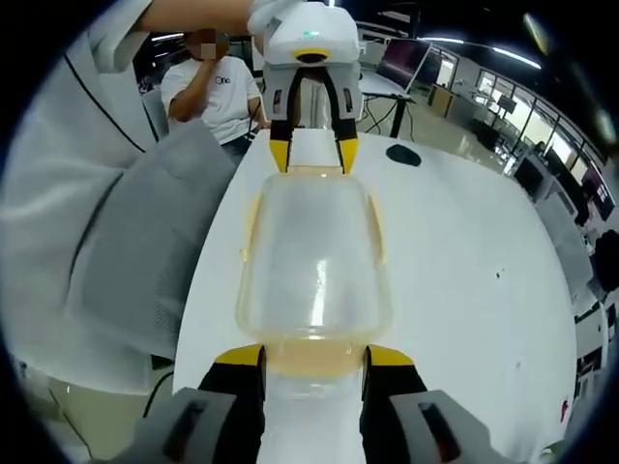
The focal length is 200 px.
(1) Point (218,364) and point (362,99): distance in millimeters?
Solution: Around 246 millimetres
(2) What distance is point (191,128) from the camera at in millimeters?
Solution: Around 326 millimetres
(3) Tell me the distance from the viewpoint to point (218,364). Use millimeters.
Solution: Around 78 millimetres
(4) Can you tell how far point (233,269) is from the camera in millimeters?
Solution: Around 302 millimetres
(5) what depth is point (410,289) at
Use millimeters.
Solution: Around 291 millimetres
